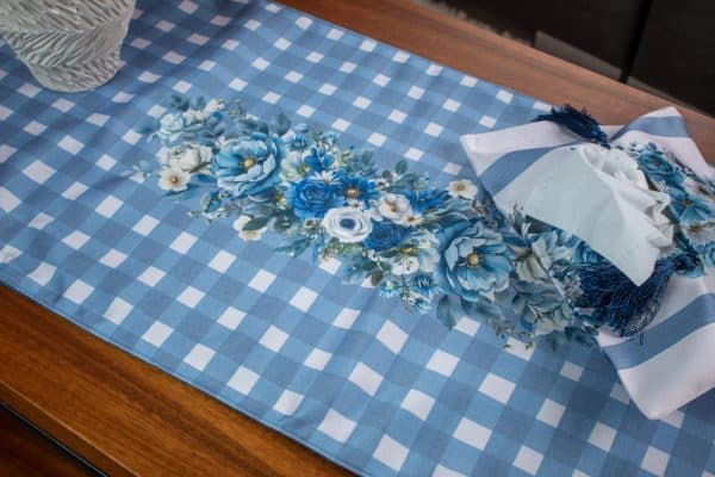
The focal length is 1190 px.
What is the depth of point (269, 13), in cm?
120.6
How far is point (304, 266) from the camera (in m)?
0.99
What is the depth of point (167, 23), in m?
1.20
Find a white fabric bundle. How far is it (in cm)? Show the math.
Pixel: (617, 236)
Edges: (543, 122), (706, 391)
Apparent span = √((706 − 543)² + (391 − 122)²) = 315 px
Real span ≈ 24.8 cm
Distance = focal length × real span ÷ apparent span = 1190 × 24.8 ÷ 315 = 93.7 cm
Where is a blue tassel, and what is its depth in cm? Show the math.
Pixel: (627, 293)
Edges: (579, 305), (696, 266)
Apparent span = √((696 − 579)² + (305 − 266)²) = 123 px
Real span ≈ 9.6 cm
Distance = focal length × real span ÷ apparent span = 1190 × 9.6 ÷ 123 = 92.9 cm
